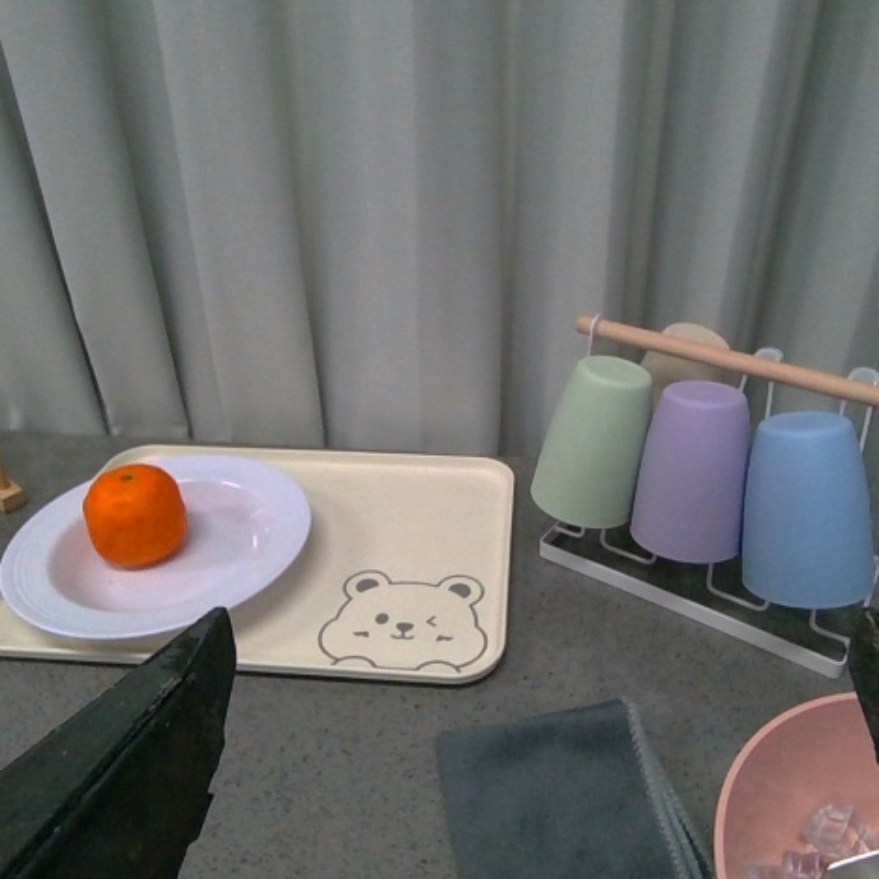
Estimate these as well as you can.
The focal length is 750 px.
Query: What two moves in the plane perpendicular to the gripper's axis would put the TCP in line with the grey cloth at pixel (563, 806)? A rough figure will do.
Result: right by 4 cm, down by 29 cm
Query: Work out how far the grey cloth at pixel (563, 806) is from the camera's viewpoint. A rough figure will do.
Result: 39 cm
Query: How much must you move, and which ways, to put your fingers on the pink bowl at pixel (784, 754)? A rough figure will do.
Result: right by 14 cm, down by 21 cm, forward by 15 cm
